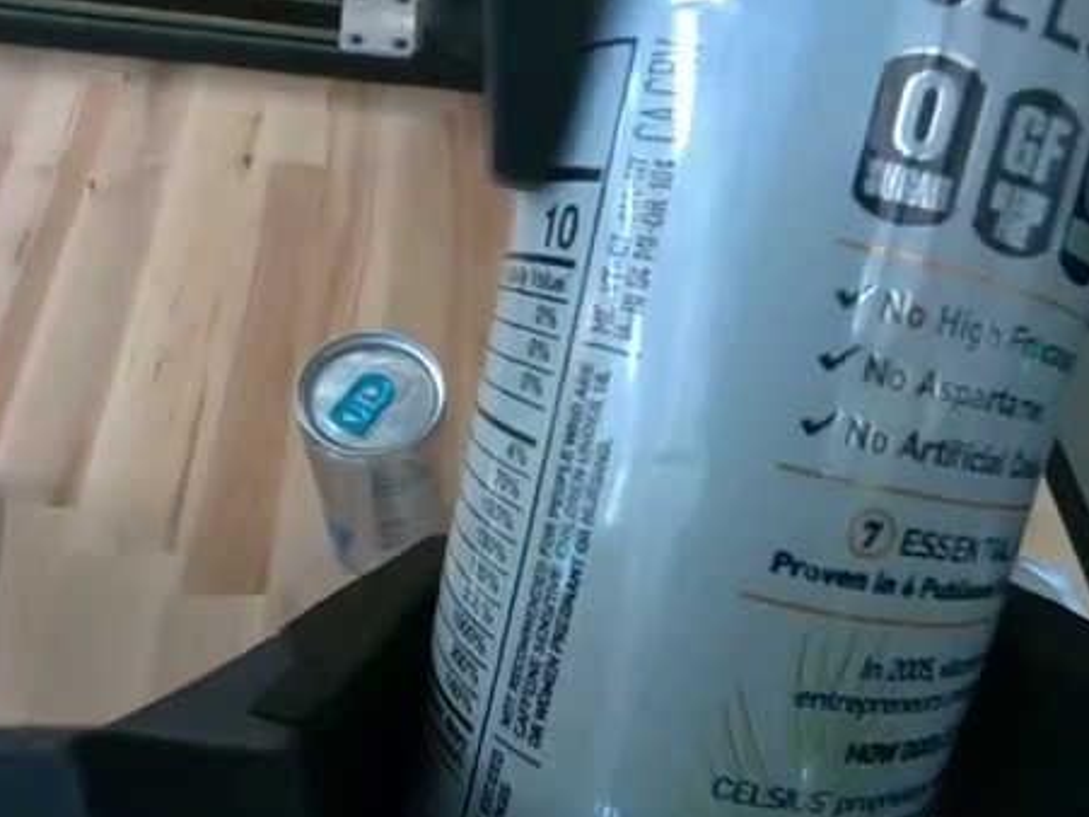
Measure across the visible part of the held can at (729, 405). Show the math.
Physical size: about 5.0 cm
Edges: (491, 330), (1030, 501)
Size in pixels = sqrt((1030 - 491)^2 + (501 - 330)^2) = 565 px
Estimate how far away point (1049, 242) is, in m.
0.061
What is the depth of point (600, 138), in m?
0.063
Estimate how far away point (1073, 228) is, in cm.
6.3
